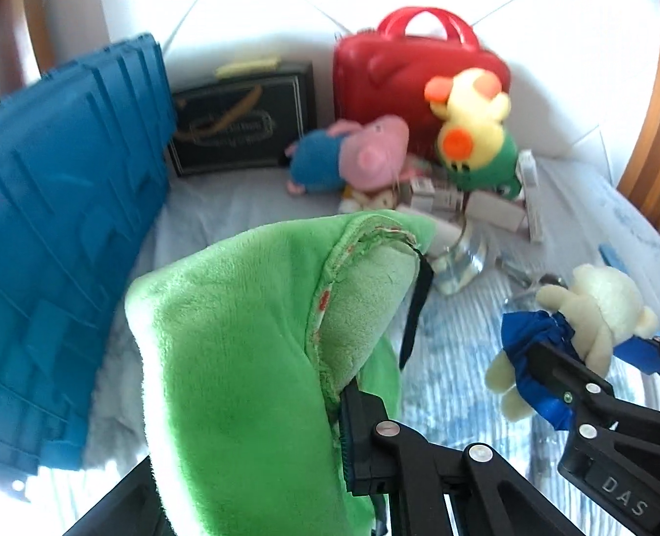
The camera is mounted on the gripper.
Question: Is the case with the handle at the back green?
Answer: No, the case with the handle at the back is red.

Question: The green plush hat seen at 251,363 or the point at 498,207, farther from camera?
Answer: Looks like the point at 498,207.

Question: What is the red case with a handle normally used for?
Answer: It is normally used for storing and carrying small belongings.

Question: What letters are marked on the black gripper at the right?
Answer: DAS

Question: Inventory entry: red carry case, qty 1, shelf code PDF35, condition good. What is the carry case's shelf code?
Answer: PDF35

